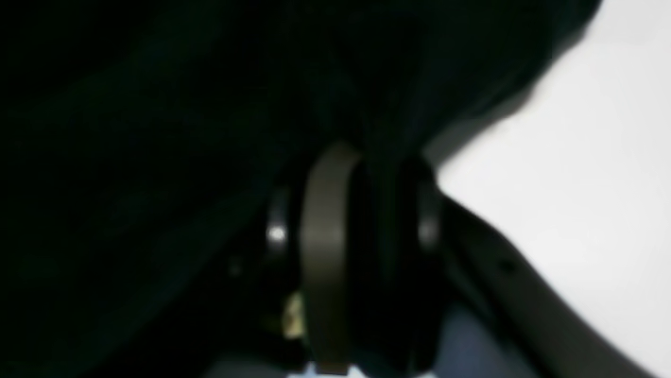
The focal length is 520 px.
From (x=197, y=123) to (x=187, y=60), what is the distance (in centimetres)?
1.8

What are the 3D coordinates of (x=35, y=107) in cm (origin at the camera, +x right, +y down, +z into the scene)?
(-8.9, -2.4, 16.2)

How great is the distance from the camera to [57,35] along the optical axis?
16.4 cm

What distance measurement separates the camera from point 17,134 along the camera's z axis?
0.531 feet

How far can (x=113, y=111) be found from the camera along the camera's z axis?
6.22 inches

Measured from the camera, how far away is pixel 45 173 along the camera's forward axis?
16.1 cm

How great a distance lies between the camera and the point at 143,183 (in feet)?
0.515

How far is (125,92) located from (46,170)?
0.034 metres

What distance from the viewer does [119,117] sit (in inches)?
6.21

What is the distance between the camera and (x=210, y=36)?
6.15 inches

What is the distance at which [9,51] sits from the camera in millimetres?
166

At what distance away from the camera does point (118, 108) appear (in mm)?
158

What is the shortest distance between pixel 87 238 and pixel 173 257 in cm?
2.7

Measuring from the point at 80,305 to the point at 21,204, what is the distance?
35 mm

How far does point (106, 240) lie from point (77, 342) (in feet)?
0.101

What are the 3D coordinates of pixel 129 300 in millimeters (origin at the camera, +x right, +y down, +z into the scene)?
(-60, 32, 153)

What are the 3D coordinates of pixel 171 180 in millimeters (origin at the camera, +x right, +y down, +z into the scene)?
(-48, -2, 156)

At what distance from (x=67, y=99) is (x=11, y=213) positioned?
1.48 inches
